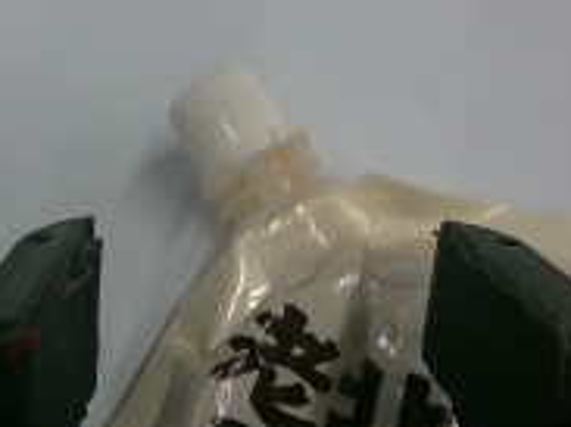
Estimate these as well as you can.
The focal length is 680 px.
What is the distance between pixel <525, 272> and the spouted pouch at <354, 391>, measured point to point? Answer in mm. Looks like 34 mm.
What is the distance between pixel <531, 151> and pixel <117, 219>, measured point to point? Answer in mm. Looks like 84 mm.
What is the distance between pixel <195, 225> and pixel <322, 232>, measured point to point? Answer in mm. Looks like 27 mm.
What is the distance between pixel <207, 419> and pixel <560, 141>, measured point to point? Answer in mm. Looks like 94 mm.
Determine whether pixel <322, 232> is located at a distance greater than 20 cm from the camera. No
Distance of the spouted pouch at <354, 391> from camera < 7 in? Yes
